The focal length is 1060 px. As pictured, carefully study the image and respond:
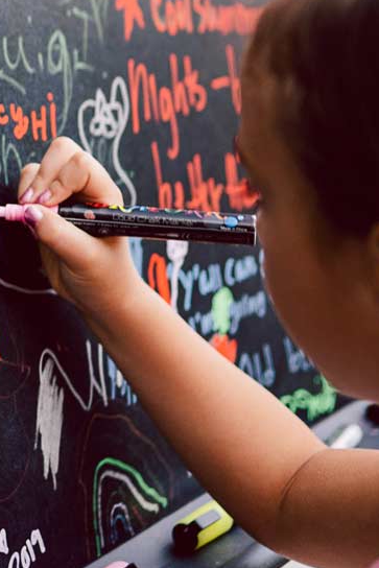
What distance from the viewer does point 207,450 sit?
2.66 feet

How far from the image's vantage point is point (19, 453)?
0.79 metres

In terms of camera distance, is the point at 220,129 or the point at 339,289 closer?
the point at 339,289

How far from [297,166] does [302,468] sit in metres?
0.38

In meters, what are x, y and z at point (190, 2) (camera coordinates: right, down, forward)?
(0.00, -0.26, 0.97)

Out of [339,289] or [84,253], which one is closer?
[339,289]

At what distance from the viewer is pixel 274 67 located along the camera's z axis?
1.55ft

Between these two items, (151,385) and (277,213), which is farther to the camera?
(151,385)

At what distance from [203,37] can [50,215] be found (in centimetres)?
32

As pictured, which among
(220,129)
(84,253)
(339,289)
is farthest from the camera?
(220,129)

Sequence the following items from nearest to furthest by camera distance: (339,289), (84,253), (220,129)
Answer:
(339,289) < (84,253) < (220,129)

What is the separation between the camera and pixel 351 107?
0.42 meters

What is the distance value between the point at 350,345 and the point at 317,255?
5cm

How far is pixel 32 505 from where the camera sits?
2.62 feet

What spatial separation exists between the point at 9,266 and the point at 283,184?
0.33m

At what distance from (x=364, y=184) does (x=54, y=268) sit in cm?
41

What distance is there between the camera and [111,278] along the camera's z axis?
79cm

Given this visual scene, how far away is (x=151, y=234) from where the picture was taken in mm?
773

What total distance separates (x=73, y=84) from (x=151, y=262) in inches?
7.1

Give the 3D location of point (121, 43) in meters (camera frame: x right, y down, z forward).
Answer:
(-0.06, -0.20, 0.88)

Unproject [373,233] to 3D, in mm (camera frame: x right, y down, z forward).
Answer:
(76, -21, 438)

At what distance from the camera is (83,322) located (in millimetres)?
845

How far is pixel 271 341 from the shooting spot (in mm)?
1091
